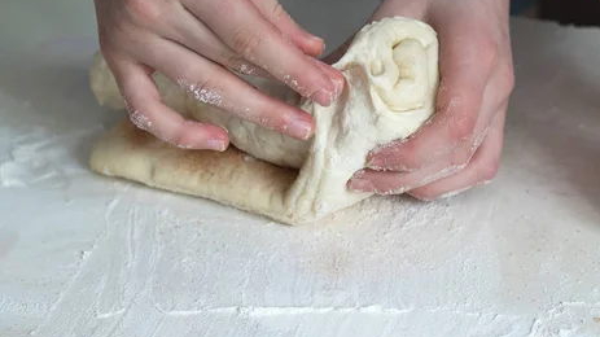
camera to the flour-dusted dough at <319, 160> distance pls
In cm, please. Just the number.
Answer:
70.8
